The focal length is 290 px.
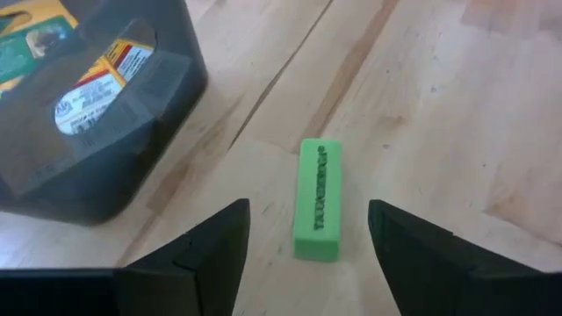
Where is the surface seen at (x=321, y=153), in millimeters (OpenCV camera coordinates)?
(19, -4, 143)

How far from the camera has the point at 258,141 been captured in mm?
165

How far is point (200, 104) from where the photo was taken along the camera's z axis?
0.596 feet

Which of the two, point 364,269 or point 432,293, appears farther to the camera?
point 364,269

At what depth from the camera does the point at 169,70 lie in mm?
169

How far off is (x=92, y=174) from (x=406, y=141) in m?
0.16

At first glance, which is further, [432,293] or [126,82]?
[126,82]

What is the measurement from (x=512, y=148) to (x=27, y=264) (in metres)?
0.26

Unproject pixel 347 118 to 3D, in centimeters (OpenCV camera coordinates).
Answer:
(3.7, -2.4, 16.5)

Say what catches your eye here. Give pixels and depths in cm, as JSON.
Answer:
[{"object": "green stick", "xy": [317, 197], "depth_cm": 13.2}, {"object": "grey tray", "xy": [132, 167], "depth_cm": 15.2}]

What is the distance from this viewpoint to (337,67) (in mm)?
182

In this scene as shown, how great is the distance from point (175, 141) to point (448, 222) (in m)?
0.15

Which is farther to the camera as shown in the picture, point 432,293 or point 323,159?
point 323,159

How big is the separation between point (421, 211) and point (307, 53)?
122 mm

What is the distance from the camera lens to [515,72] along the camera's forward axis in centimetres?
16.6

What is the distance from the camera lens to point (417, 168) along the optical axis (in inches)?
5.79

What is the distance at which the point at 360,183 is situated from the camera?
147mm

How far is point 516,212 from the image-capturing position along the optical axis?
132 mm
